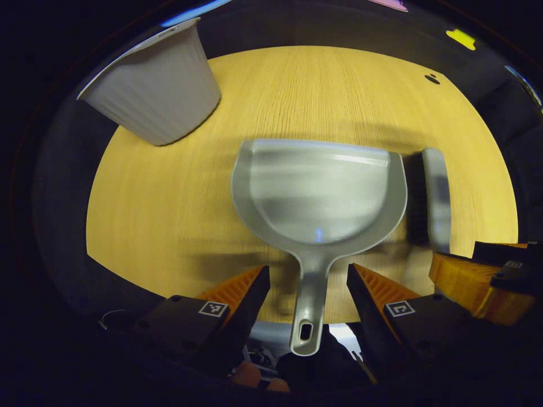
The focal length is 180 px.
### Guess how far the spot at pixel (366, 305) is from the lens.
Its depth is about 7.9 centimetres.

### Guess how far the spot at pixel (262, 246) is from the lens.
Its depth is about 17.2 centimetres.

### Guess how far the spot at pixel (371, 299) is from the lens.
Its depth is about 7.5 centimetres.

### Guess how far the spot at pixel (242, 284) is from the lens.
Its depth is about 10.5 centimetres.

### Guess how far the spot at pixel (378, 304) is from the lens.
Its depth is about 6.7 centimetres.

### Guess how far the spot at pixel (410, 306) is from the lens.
Its depth is about 5.3 centimetres.

